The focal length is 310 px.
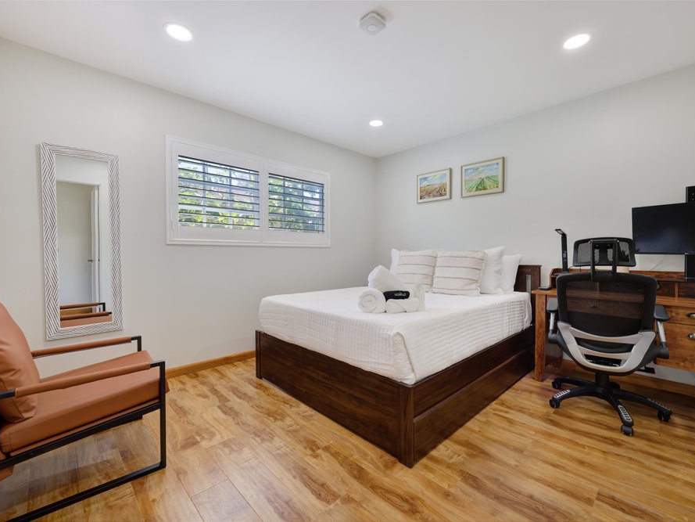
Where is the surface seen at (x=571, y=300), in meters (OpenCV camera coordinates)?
(1.58, 0.28, 2.21)

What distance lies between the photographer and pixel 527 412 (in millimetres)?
2231

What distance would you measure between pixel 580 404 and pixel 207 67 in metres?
3.89

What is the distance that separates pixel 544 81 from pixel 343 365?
9.53ft

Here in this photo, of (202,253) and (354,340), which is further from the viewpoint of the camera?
(202,253)

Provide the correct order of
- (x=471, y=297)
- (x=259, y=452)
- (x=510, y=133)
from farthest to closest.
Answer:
(x=510, y=133)
(x=471, y=297)
(x=259, y=452)

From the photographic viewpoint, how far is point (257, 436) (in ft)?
6.41

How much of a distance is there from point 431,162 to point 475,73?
62.1 inches

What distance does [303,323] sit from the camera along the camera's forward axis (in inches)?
90.3

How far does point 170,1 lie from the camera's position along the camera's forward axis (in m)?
1.86

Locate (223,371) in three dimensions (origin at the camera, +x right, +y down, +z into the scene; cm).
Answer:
(-121, 107, 304)

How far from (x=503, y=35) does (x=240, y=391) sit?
329 centimetres

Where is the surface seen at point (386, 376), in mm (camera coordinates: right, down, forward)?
(221, 654, 1770)

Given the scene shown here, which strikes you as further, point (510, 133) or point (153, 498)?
point (510, 133)

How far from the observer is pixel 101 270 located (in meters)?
2.54

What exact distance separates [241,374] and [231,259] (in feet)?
3.81

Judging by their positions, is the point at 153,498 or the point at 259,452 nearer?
the point at 153,498

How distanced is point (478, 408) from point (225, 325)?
2.46 meters

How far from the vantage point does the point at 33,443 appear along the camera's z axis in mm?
1312

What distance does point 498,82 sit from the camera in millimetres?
2727

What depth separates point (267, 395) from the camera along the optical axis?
2.51 m

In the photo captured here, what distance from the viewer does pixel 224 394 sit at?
2.53 m

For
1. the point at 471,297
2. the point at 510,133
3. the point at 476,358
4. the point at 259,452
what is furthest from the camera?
the point at 510,133
